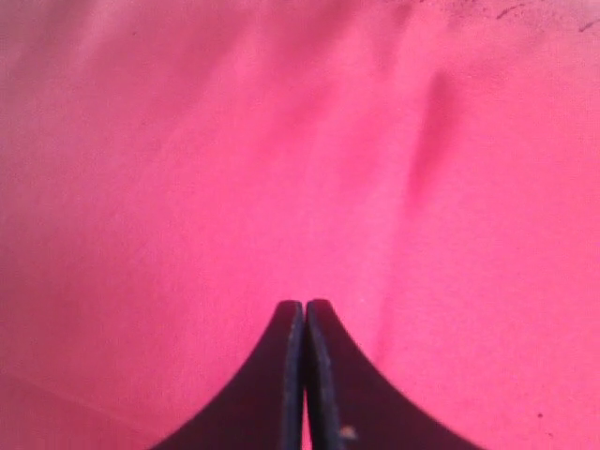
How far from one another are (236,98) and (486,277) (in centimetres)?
14.6

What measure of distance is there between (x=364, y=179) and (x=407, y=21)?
93mm

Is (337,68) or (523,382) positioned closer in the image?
(523,382)

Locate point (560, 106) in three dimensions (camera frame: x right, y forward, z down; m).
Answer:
(0.125, 0.222, -0.048)

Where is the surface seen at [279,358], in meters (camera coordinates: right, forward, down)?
(-0.003, 0.087, 0.028)

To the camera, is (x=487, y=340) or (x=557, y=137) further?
(x=557, y=137)

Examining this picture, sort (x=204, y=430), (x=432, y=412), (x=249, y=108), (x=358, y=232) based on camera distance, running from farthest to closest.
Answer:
(x=249, y=108) → (x=358, y=232) → (x=432, y=412) → (x=204, y=430)

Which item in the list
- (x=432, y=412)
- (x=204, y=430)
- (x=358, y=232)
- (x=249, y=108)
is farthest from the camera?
(x=249, y=108)

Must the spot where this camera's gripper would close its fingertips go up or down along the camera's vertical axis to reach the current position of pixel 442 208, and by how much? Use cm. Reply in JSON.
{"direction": "up", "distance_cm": 3.3}

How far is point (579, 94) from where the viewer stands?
0.223m

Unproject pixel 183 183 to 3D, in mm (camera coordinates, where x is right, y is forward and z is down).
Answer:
(-56, 224, -12)

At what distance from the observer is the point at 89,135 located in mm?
236

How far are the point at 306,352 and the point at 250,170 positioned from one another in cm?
13.7

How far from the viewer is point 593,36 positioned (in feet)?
0.756

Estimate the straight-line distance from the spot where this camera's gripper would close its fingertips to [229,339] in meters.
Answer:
0.087

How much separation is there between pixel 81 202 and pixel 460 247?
0.178 meters

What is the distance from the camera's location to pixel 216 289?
8.09 inches

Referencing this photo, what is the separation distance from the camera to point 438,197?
8.34 inches

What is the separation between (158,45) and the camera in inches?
9.94

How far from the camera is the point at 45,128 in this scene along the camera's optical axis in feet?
0.784

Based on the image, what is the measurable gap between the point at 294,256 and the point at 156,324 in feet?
0.220

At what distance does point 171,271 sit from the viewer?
0.210 metres

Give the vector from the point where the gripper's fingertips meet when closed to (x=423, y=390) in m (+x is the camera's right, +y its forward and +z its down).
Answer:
(0.049, 0.067, 0.040)

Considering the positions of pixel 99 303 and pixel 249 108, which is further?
pixel 249 108

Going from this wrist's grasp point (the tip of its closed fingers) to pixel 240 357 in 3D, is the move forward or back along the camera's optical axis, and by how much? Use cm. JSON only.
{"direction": "forward", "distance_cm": 7.5}

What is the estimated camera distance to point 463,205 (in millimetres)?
210

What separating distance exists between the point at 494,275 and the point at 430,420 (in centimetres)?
14.7
